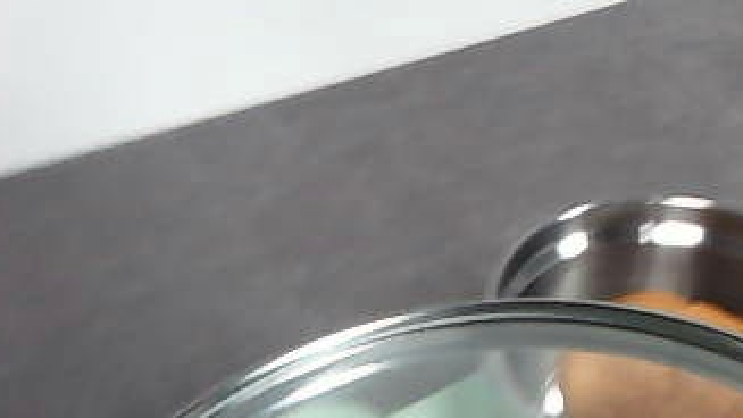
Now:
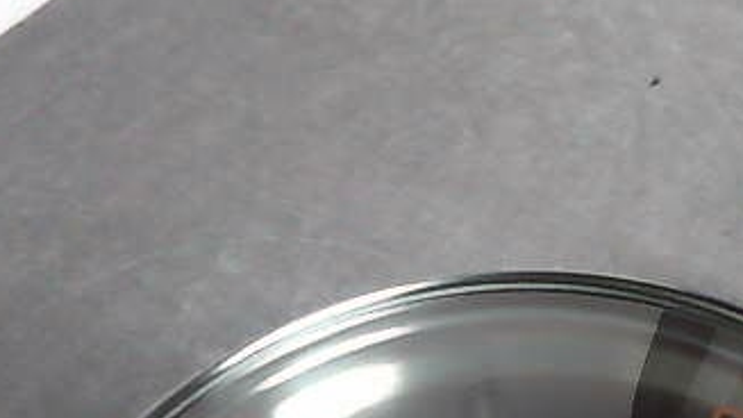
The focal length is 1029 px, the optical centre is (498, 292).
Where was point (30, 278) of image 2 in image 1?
[430, 184]
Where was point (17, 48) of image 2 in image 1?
[446, 64]
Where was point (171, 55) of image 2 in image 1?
[537, 98]
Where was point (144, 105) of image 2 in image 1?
[514, 119]
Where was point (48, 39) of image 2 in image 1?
[466, 65]
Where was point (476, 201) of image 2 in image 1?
hidden
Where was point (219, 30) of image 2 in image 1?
[569, 94]
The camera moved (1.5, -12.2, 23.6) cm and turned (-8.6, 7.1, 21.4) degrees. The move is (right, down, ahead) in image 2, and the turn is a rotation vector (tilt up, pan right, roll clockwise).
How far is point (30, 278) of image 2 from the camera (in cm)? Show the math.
In image 1: (430, 184)
Lens distortion: small
Corrected for the turn = (430, 184) rotated by (8.6, -7.1, -21.4) degrees = (234, 83)
Shift in x = 234 − 30 = 204 px
Pixels from centre = 234 − 498 = -264 px
Depth = (focal length × move right − pixels from centre × move ahead) / shift = (1029 × 1.5 − (-264) × 23.6) / 204 = (1543.5 − (-6230.4)) / 204 = 7773.9 / 204 = 38.1 cm
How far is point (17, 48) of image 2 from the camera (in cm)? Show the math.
In image 1: (446, 64)
Lens distortion: small
Corrected for the turn = (446, 64) rotated by (8.6, -7.1, -21.4) degrees = (199, -45)
Shift in x = 199 − 17 = 182 px
Pixels from centre = 199 − 498 = -299 px
Depth = (focal length × move right − pixels from centre × move ahead) / shift = (1029 × 1.5 − (-299) × 23.6) / 182 = (1543.5 − (-7056.4)) / 182 = 8599.9 / 182 = 47.3 cm
